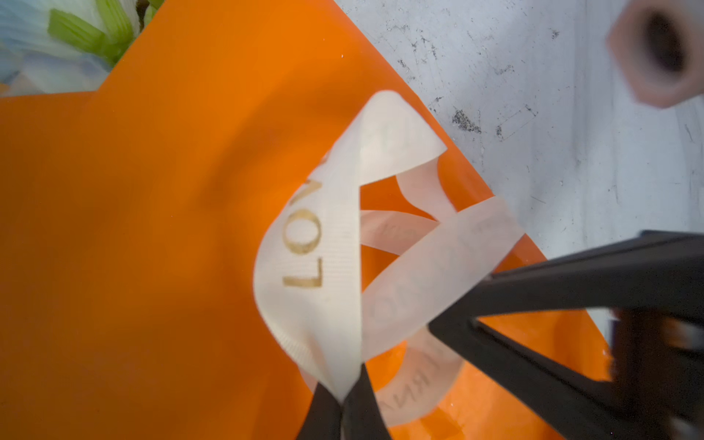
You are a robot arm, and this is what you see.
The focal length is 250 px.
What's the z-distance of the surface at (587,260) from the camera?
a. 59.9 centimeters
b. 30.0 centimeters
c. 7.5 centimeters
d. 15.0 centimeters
c.
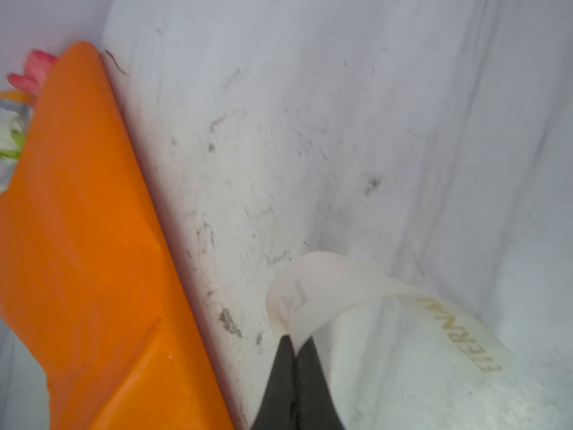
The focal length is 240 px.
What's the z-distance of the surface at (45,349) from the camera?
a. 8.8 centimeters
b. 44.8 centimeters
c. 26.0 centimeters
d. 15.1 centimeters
c.
